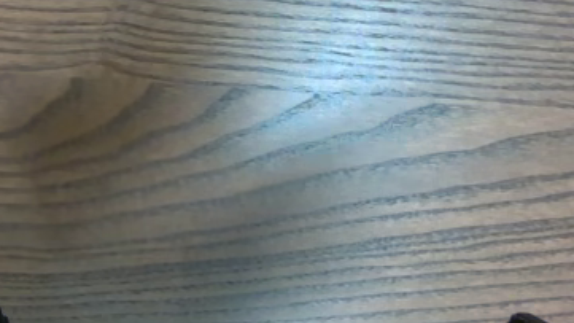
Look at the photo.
Input: The bare wooden table at pixel (271, 101) to point (312, 34), how far?
Output: 3.1 cm
Input: From where this photo was taken, how far away is the bare wooden table at pixel (271, 101)?
Output: 20.6 cm
Input: How long would a straight line from point (97, 279) to point (77, 206) be?
Output: 3.2 cm
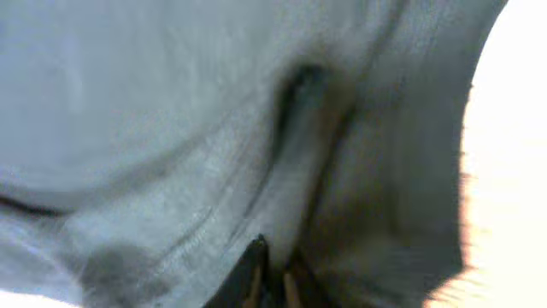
Input: The fabric at pixel (171, 128) to point (412, 200), how far?
Output: 12.0 cm
Input: From where this photo was taken, how far away is point (45, 175)?
Output: 17.3 cm
Input: How long would a straight line from point (81, 282) to point (66, 197) be?
Output: 6.0 cm
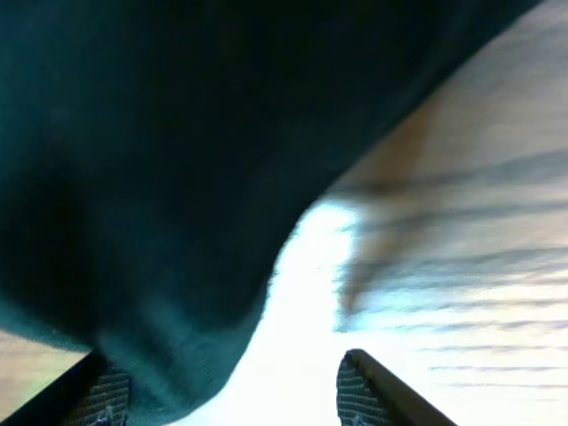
Input: The T-shirt at pixel (141, 129) to point (402, 51), how far?
Output: 4.2 cm
Input: From where this photo was taken, how far away is the T-shirt at pixel (141, 129)?
Output: 7.0 cm
Input: How long would a straight line from point (106, 126) to point (26, 409) be?
Output: 4.5 cm
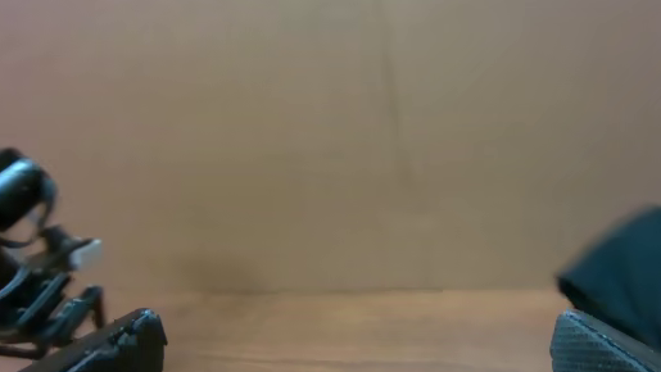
Input: Point (412, 195) to the brown wall at pixel (361, 103), how far?
Output: 15.2 cm
Input: From where this photo was taken, how far away is point (155, 187)?
Output: 74.0 cm
Input: How long would a straight line from point (446, 217) to point (610, 104) be?
Output: 25.2 cm
